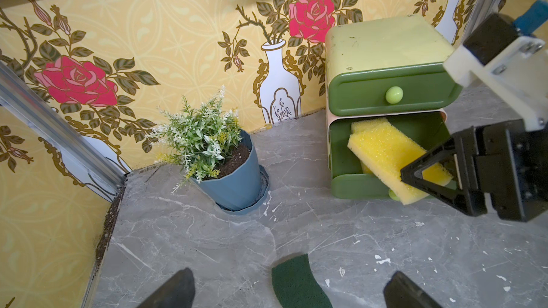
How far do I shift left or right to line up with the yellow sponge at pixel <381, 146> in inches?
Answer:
Right: 5 inches
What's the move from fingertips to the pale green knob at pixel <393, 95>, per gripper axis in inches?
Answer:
Right: 6 inches, up: 2 inches, forward: 8 inches
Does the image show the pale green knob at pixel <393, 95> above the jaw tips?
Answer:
Yes
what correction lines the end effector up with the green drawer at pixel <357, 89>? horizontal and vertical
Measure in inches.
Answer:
Right: 4 inches, up: 2 inches
